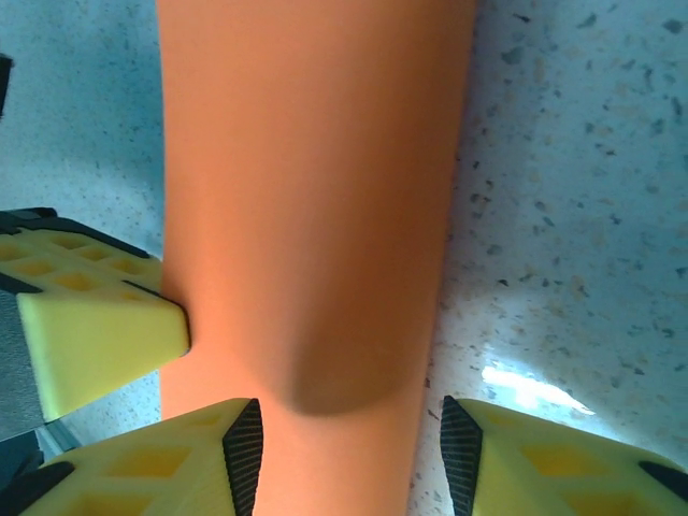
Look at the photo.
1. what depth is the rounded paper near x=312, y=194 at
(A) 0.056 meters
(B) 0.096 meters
B
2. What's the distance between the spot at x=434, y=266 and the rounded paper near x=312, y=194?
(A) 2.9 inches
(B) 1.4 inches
B
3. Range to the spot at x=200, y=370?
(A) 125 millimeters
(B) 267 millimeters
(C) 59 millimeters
A
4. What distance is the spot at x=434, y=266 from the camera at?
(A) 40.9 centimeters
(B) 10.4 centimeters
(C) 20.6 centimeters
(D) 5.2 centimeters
B
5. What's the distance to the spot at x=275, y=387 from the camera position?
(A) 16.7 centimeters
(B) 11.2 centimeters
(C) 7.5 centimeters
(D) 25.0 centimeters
B
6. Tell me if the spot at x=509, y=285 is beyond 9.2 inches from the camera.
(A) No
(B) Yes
A
